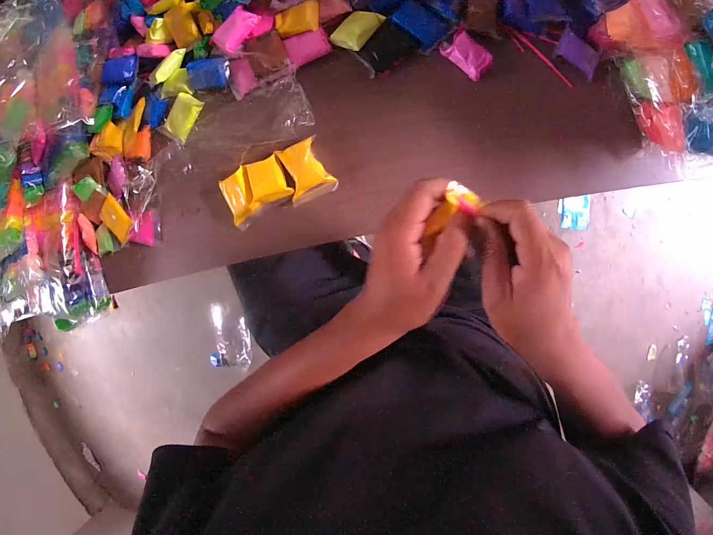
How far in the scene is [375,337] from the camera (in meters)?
0.289

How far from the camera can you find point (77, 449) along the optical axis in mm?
1623

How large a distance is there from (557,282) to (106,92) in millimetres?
577

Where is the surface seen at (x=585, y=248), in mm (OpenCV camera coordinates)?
(755, -65, 897)

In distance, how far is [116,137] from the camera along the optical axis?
36.6 cm

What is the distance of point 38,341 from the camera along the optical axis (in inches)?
63.25

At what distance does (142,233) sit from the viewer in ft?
1.353

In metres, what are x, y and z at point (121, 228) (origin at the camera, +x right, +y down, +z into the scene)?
(-0.355, -0.060, 0.410)

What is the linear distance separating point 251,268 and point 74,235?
327 mm

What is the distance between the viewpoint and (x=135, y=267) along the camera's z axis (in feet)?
1.464

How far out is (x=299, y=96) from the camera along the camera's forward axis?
1.044ft

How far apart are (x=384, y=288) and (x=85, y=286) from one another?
0.509 metres

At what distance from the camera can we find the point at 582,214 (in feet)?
2.918

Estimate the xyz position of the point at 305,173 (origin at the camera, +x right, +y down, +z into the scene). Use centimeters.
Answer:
(-5.5, -10.2, 34.8)

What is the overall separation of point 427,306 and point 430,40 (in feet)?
0.948

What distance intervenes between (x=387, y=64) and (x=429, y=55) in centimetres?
5.0

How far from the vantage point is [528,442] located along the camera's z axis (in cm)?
24.9

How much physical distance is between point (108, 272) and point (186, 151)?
273 mm

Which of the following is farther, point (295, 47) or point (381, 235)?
point (295, 47)
